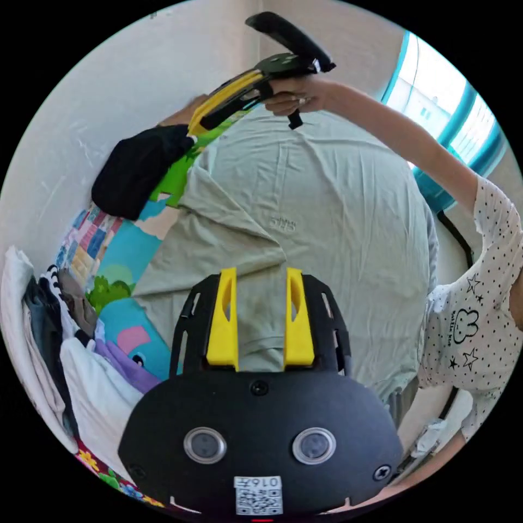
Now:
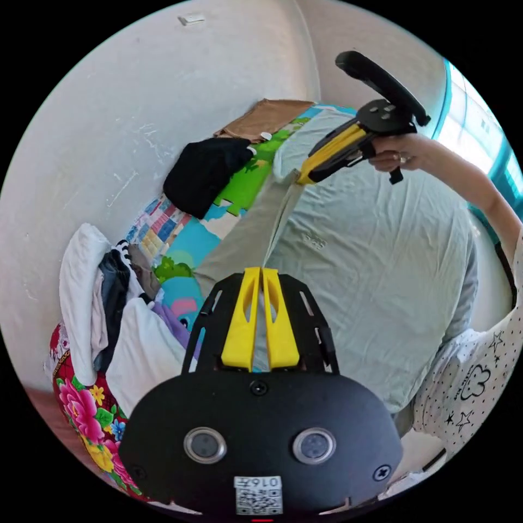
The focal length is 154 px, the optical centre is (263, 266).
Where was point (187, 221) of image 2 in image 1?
[119, 226]
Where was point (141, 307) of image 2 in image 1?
[77, 351]
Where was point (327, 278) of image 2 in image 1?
[306, 263]
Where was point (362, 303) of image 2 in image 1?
[351, 282]
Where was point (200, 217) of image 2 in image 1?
[134, 218]
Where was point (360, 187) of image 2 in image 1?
[317, 165]
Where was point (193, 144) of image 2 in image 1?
[125, 140]
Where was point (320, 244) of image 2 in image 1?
[290, 226]
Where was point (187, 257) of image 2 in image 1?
[123, 271]
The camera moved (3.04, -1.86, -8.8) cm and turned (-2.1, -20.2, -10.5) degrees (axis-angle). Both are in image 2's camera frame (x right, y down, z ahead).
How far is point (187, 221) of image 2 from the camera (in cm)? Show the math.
In image 1: (119, 226)
Lens distortion: too large to triangulate
Depth by eye ≈ 49.4 cm
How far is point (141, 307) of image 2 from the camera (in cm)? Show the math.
In image 1: (77, 351)
Lens distortion: too large to triangulate
Depth by eye ≈ 29.0 cm
